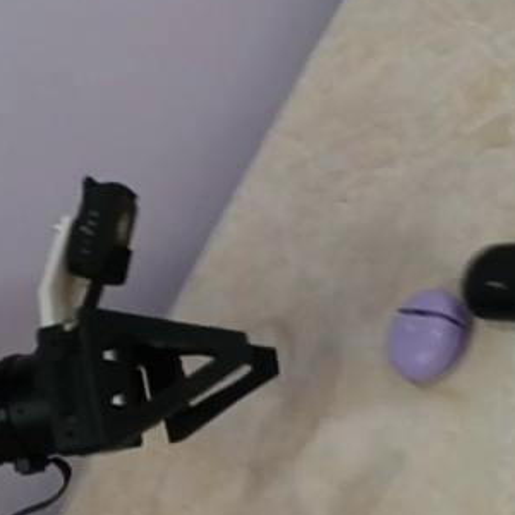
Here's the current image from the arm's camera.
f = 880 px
the lavender oval plastic charging case at (x=430, y=327) width, estimated:
4.9 centimeters
camera range to the lavender oval plastic charging case at (x=430, y=327):
44.0 centimeters
